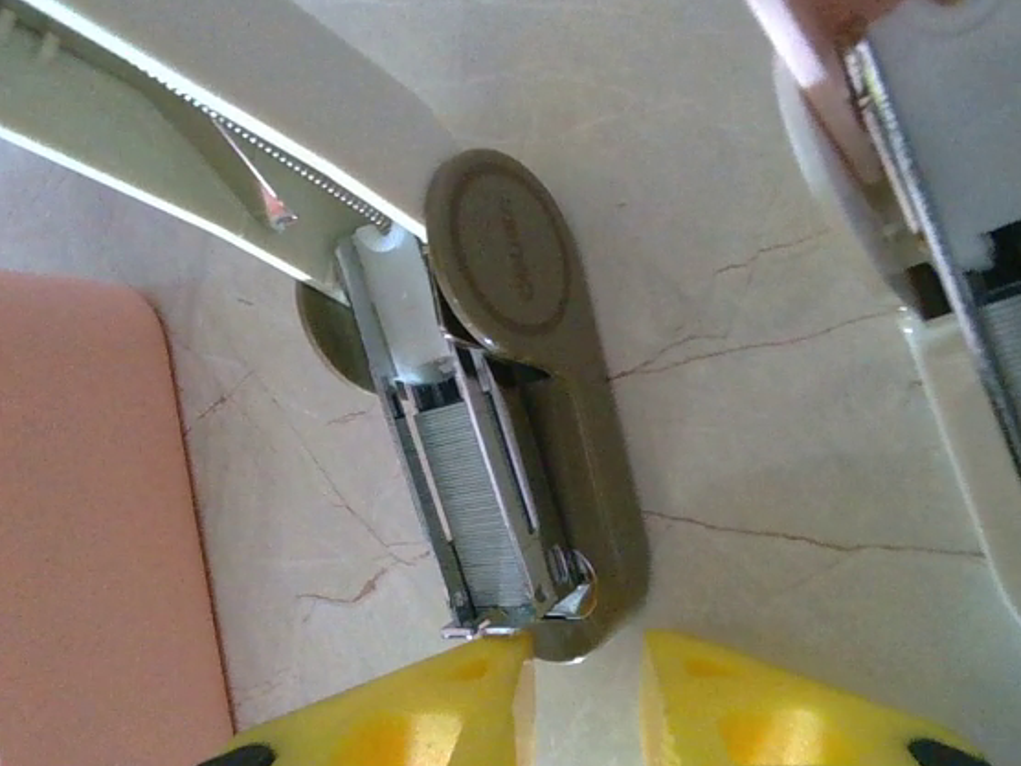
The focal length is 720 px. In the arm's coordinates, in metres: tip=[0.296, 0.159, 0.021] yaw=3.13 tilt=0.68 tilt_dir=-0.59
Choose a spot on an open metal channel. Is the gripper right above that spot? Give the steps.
Open metal channel: at (474, 485)
Spot straight below the gripper: (583, 667)
Error right in the image ≈ -0.010 m
Error up in the image ≈ 0.025 m
Image right, in the arm's axes = (cos(yaw), sin(yaw)) = (cos(3.13), sin(3.13)) = (-1.000, 0.012)
Image up, in the arm's axes = (-sin(yaw), cos(yaw)) = (-0.012, -1.000)
Move = error right · image right + error up · image up = -0.010 · (-1.000, 0.012) + 0.025 · (-0.012, -1.000) = (0.010, -0.025) m
New position = tip + move = (0.296, 0.159) + (0.010, -0.025) = (0.306, 0.134) m
Distance to move = √(0.010² + (-0.025)²) = 0.027 m
Lined up (within 0.02 m)? 0.027 ≥ 0.02, so no
